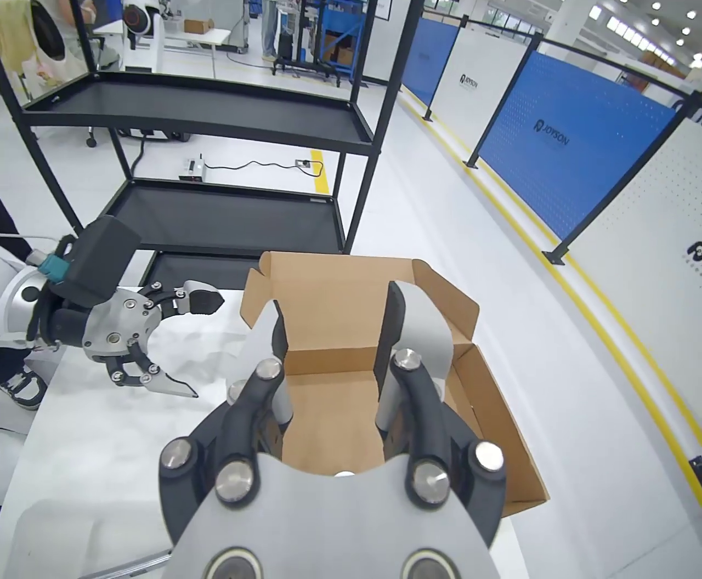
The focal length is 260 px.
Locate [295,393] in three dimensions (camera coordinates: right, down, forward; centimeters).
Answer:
(-6.6, 15.1, 36.8)

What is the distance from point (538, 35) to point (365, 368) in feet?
8.09

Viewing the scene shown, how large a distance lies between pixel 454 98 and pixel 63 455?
308.0 cm

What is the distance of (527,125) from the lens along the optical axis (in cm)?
159.7

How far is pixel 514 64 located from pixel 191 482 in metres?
2.60

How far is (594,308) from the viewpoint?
1264 mm

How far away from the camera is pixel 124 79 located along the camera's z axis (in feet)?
2.20

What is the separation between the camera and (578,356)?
1154 mm

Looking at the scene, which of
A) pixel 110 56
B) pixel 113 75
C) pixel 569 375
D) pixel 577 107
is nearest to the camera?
pixel 113 75

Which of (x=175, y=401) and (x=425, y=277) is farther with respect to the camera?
(x=425, y=277)

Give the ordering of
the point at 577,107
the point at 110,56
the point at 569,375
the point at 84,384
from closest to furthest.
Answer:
the point at 84,384
the point at 569,375
the point at 577,107
the point at 110,56

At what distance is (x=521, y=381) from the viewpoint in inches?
40.73

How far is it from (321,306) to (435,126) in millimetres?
2819

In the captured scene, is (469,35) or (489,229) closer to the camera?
(489,229)

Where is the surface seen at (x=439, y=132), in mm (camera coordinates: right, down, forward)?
(918, -1449, 2478)

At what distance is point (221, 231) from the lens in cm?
78.9

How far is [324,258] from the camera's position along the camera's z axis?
1.754 ft

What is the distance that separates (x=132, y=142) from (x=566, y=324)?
8.790 feet

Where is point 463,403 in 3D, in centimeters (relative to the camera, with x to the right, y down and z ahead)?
(17.8, 17.8, 39.1)

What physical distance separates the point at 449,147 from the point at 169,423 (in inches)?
106.62

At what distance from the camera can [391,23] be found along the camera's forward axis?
3209 millimetres

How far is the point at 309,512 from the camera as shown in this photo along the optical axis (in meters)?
0.05
